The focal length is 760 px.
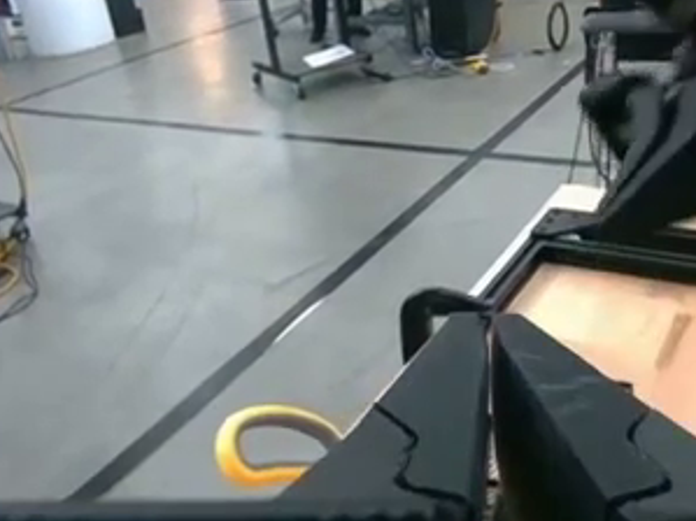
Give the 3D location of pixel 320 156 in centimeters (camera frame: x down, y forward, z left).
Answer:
(-47.3, 343.3, 11.9)

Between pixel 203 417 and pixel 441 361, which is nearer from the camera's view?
pixel 441 361

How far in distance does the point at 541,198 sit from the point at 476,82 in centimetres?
153.2

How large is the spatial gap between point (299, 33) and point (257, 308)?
3112 millimetres

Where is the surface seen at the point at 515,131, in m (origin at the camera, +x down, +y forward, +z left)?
(-0.592, 3.372, -0.771)

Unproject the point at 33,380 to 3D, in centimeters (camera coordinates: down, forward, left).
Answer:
(33.7, 225.9, 88.7)

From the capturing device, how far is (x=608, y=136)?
0.385 metres

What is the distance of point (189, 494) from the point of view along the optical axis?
1741 millimetres

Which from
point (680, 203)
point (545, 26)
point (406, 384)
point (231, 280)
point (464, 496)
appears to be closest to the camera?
point (464, 496)

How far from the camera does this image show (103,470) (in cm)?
186.6

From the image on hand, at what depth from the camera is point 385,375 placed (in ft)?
6.548

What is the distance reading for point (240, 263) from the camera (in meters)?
2.675

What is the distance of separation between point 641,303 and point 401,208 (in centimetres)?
224.4

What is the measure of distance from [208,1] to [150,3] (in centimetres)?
48.2

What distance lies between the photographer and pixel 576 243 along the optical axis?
720mm

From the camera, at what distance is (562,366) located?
85mm

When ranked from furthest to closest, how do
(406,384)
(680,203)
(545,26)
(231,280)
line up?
(545,26) → (231,280) → (680,203) → (406,384)

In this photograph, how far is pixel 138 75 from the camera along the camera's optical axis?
17.251ft

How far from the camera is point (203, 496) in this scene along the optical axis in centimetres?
172.5

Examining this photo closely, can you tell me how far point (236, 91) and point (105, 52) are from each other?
186.3 cm

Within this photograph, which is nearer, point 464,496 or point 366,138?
point 464,496

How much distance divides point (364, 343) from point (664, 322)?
1556mm

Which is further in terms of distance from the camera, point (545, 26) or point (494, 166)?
point (545, 26)
